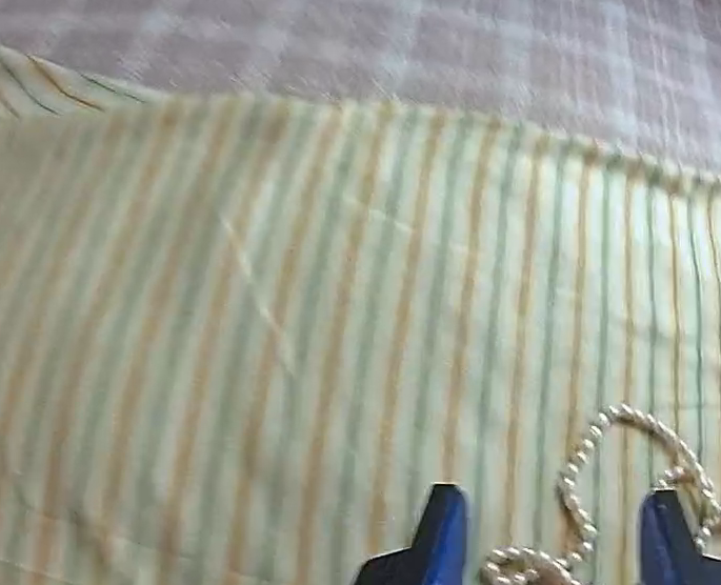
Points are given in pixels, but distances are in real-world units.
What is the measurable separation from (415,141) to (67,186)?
4.75 inches

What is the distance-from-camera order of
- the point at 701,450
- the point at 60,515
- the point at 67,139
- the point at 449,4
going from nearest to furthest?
the point at 60,515 < the point at 701,450 < the point at 67,139 < the point at 449,4

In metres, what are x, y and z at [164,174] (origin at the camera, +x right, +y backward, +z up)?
(-0.066, -0.204, 0.038)

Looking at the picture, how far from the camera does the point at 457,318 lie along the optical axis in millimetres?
194

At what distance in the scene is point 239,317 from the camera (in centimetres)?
18.7

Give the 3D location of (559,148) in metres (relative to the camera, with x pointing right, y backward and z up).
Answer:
(0.072, -0.229, 0.054)

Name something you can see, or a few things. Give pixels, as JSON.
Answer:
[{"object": "pearl necklace", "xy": [632, 521]}]

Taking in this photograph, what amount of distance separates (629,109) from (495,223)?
93 millimetres

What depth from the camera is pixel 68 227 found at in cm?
19.2

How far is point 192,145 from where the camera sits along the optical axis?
0.686 ft

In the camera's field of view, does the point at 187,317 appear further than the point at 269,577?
Yes

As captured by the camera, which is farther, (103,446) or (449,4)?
(449,4)

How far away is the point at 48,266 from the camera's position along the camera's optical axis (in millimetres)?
186

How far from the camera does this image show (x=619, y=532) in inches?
6.68

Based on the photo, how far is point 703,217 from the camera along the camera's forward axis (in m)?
0.23

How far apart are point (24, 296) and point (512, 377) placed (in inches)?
6.00

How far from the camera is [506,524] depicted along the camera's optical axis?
0.551 feet

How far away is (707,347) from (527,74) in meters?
0.13
